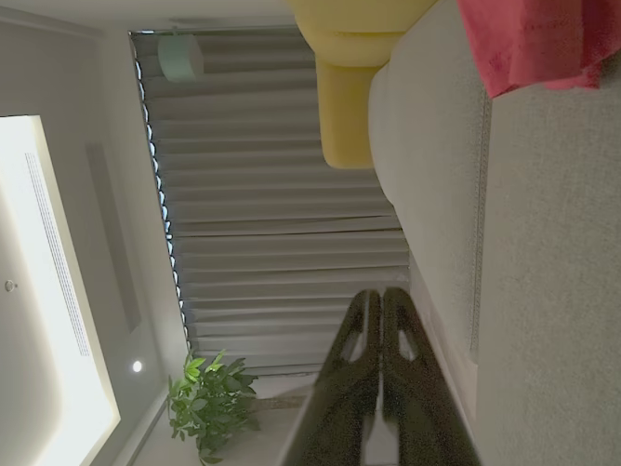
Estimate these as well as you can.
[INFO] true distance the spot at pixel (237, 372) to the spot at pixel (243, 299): 79 cm
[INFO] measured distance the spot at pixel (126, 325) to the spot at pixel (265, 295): 111 cm
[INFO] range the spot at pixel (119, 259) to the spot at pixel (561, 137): 397 cm
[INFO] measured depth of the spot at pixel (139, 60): 364 cm
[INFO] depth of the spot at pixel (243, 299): 411 cm
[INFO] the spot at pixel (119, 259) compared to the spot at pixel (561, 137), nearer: the spot at pixel (561, 137)
